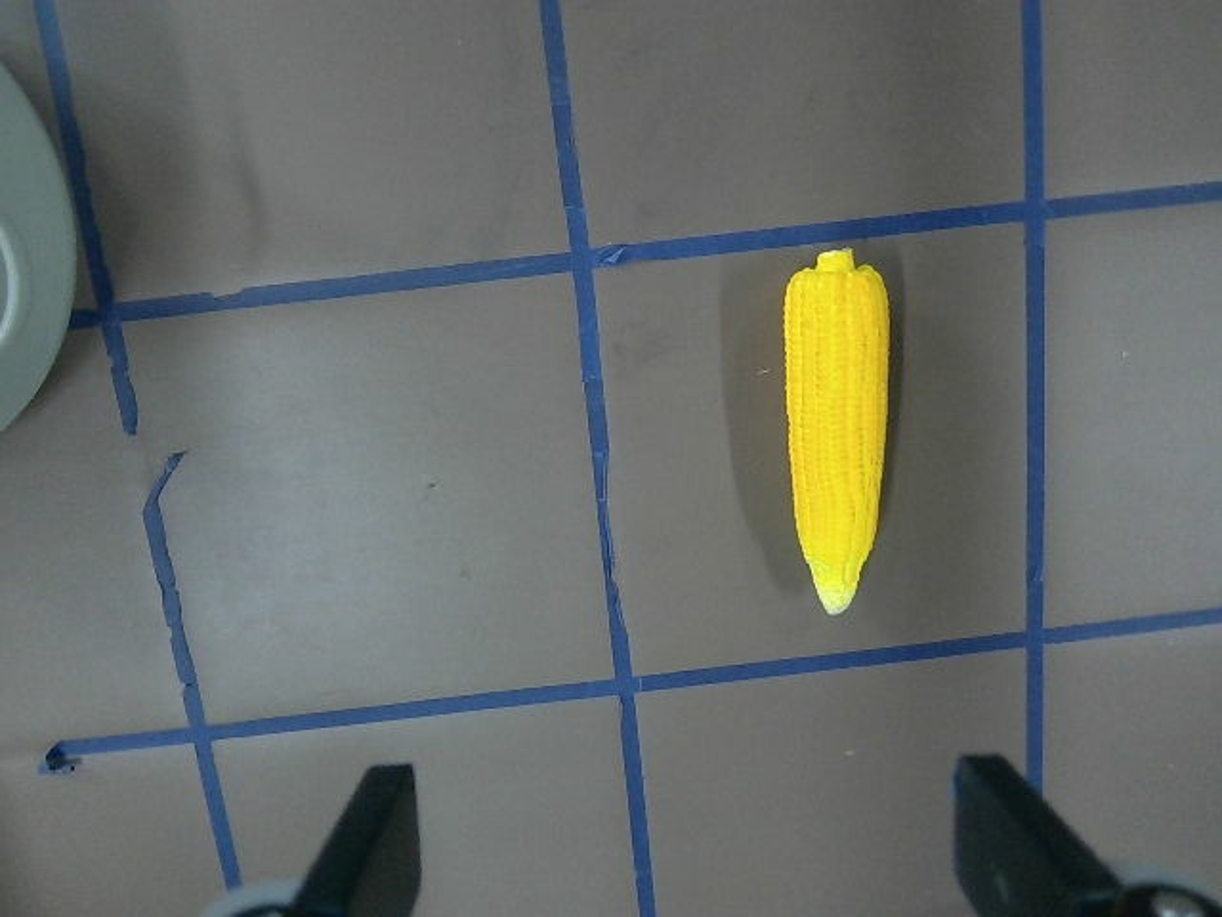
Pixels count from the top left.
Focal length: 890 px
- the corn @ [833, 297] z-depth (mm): 421
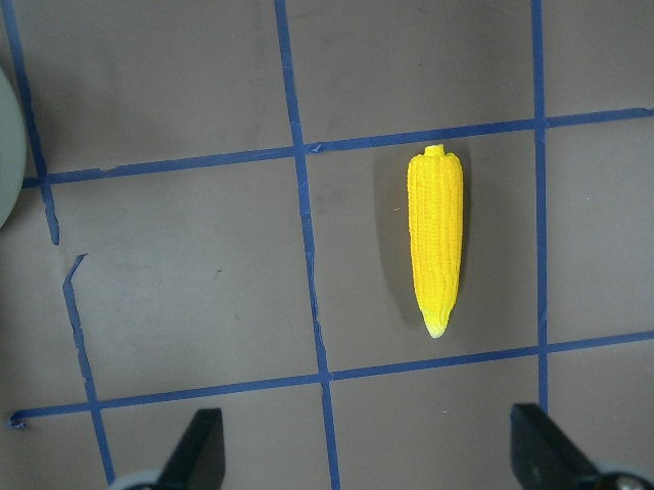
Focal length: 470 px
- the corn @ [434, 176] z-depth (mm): 423
